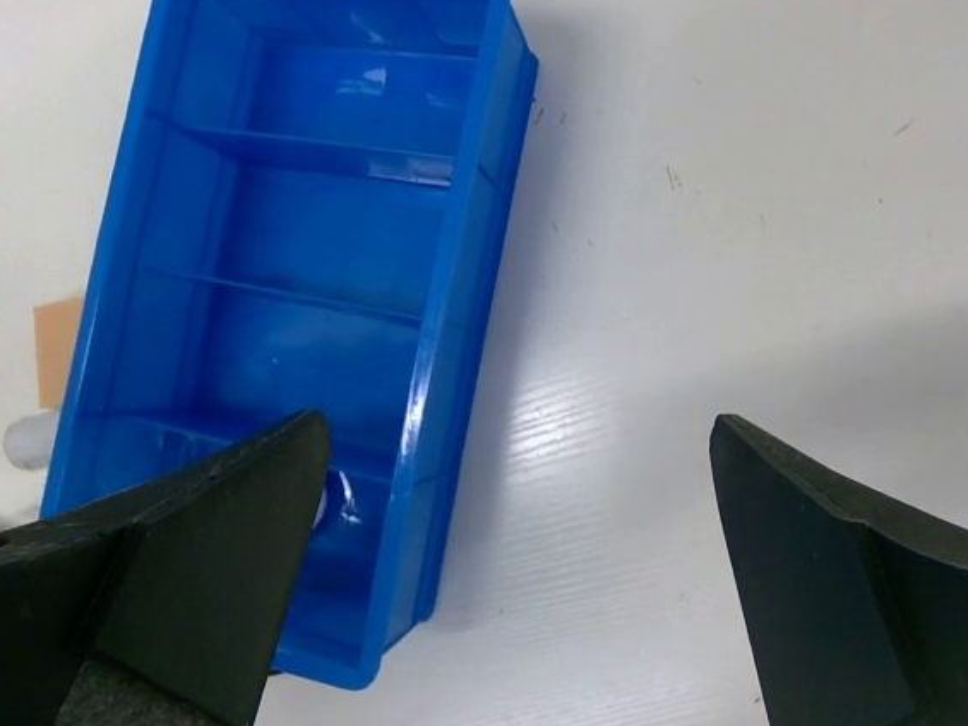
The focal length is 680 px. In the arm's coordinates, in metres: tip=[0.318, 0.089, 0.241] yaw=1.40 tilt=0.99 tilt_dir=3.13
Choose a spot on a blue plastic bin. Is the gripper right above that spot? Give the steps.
Blue plastic bin: at (297, 257)
Going straight down, the gripper lands at: (634, 419)
Offset right in the image ≈ -0.204 m
Offset up in the image ≈ 0.100 m
Image right, in the arm's axes = (cos(yaw), sin(yaw)) = (cos(1.40), sin(1.40)) = (0.170, 0.985)
Image up, in the arm's axes = (-sin(yaw), cos(yaw)) = (-0.985, 0.170)
Move = offset right × image right + offset up × image up = -0.204 × (0.170, 0.985) + 0.100 × (-0.985, 0.170) = (-0.133, -0.184) m
Target = tip + move = (0.318, 0.089) + (-0.133, -0.184) = (0.185, -0.095) m
Length of the move = √((-0.133)² + (-0.184)²) = 0.227 m
Lined up (within 0.02 m)? 0.227 ≥ 0.02, so no
